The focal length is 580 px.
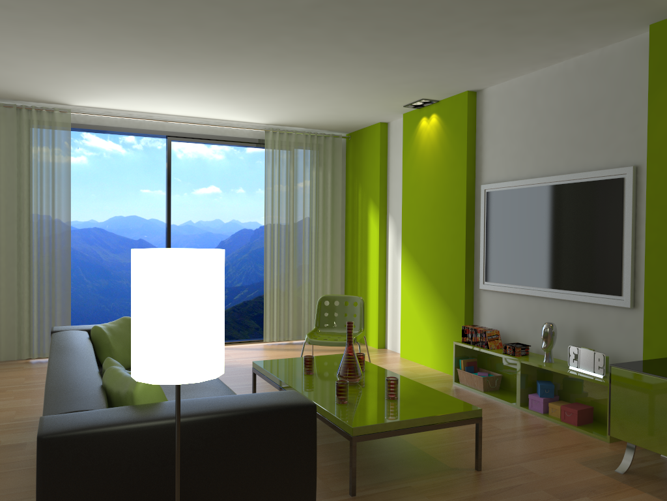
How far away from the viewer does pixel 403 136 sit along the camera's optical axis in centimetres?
623

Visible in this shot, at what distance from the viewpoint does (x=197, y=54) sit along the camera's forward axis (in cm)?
428

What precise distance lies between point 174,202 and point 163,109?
22.1 ft

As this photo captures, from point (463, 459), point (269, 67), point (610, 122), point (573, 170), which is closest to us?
point (463, 459)

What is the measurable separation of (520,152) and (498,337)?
1.55m

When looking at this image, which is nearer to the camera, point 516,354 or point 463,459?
point 463,459

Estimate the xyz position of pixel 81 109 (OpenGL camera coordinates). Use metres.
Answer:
(-2.69, 1.50, -6.16)

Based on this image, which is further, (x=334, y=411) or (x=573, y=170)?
(x=573, y=170)

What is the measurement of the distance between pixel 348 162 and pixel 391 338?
7.66 ft

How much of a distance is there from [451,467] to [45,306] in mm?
4561

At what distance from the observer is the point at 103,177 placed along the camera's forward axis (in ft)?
39.4

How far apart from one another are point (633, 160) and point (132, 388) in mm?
3383

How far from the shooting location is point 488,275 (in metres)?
5.09

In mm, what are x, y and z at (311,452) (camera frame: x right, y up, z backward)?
(-87, -805, -2307)

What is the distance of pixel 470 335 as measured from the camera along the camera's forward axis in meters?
4.98

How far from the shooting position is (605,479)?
122 inches

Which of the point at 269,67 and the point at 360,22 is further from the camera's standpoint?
the point at 269,67

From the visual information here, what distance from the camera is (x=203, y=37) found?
392 cm

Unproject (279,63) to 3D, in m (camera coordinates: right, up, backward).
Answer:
(-0.42, 1.45, -4.49)

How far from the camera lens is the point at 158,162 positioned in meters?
12.5

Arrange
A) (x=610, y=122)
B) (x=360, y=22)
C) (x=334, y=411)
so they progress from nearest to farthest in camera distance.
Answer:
(x=334, y=411)
(x=360, y=22)
(x=610, y=122)

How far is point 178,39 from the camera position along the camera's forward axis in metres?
3.96

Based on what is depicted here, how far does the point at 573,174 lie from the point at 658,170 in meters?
0.72
